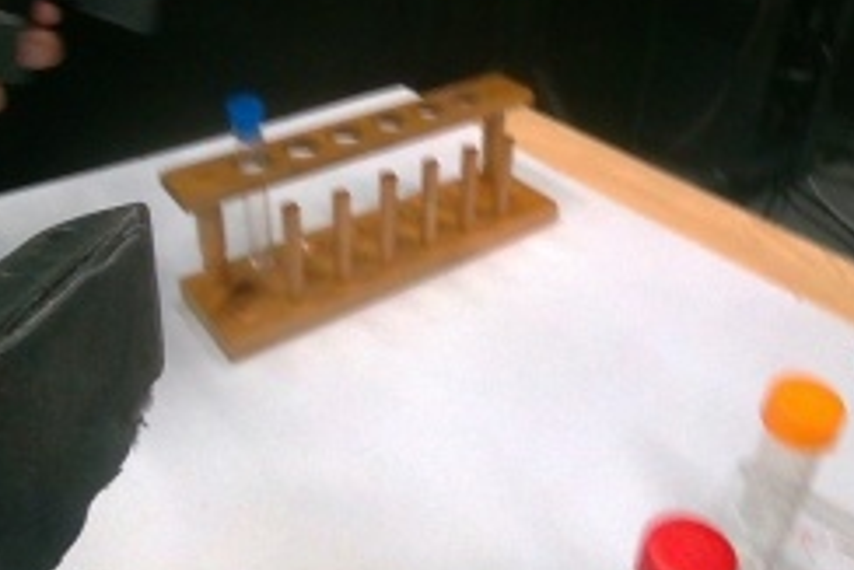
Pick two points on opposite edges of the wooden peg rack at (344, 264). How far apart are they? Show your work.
Physical size: about 10.1 cm
Edge pixels: (335, 124), (386, 291)
Size in pixels = sqrt((386 - 335)^2 + (291 - 124)^2) = 175 px
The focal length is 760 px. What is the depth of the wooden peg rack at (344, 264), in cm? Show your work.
Distance from the camera = focal length * physical size / size in pixels = 760 * 10.1 / 175 = 43.9 cm
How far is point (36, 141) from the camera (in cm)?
103.7
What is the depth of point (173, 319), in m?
0.424
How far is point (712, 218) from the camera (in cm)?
56.7
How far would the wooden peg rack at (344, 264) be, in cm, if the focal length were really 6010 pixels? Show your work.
Distance from the camera = focal length * physical size / size in pixels = 6010 * 10.1 / 175 = 346.9 cm
